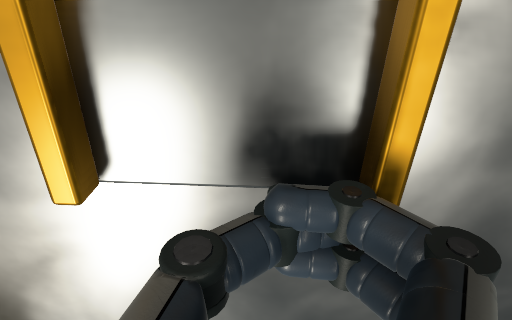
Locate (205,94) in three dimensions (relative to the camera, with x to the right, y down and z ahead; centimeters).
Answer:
(-1.5, -2.0, 9.3)

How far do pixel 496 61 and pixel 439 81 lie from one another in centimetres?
2.0

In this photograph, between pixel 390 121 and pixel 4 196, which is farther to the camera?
pixel 4 196

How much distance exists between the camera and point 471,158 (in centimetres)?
13.3

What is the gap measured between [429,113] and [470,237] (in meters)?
0.068

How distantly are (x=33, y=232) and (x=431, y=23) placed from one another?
19.1 cm

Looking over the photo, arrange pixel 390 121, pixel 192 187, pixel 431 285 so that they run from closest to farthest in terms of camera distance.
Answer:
1. pixel 431 285
2. pixel 390 121
3. pixel 192 187

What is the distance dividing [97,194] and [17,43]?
0.283ft

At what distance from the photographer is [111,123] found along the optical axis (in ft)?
0.323

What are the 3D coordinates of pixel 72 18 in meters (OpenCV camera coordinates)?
(-0.050, -0.039, 0.084)

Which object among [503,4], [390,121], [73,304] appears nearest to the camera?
[390,121]

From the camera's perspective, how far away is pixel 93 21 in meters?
0.084

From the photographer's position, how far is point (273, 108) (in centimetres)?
9.5

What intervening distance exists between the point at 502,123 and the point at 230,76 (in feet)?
0.373

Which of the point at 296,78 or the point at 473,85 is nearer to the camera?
the point at 296,78

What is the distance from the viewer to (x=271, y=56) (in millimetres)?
88

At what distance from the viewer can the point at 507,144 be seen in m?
0.129

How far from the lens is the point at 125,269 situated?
0.169 m

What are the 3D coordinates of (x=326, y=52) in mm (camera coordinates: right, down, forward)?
(20, -30, 87)

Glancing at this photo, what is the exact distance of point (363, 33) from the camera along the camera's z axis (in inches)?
3.32

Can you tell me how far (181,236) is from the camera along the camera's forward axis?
0.269 ft

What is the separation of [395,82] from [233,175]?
5.8 centimetres

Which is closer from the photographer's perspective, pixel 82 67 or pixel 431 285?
pixel 431 285
